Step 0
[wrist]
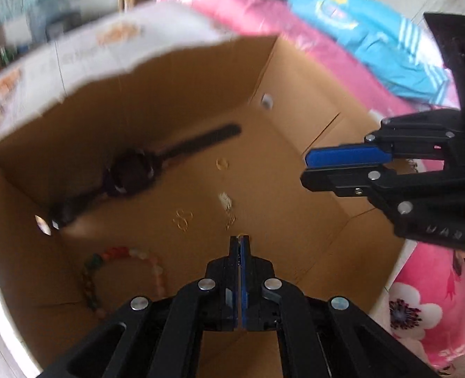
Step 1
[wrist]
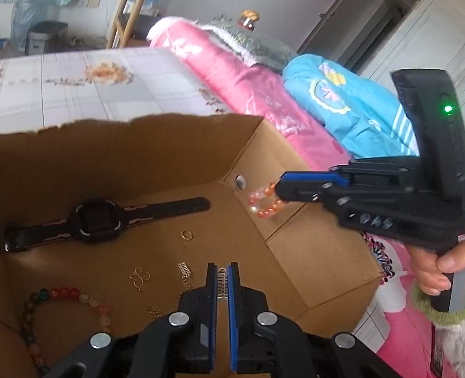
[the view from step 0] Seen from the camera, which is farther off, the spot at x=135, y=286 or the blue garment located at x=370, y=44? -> the blue garment located at x=370, y=44
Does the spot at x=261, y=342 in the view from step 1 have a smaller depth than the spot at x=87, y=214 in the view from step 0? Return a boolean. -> true
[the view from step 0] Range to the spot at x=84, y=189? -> about 7.1 inches
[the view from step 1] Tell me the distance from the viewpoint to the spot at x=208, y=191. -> about 12.9 inches
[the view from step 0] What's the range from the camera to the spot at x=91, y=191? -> about 7.1 inches
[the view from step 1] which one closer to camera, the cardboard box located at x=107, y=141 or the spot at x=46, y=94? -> the cardboard box located at x=107, y=141
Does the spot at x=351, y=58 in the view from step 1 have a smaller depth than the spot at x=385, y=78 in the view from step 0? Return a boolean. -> false
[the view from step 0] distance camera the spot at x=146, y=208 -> about 7.7 inches
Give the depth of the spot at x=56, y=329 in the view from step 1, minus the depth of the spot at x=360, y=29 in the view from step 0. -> -9.6 inches
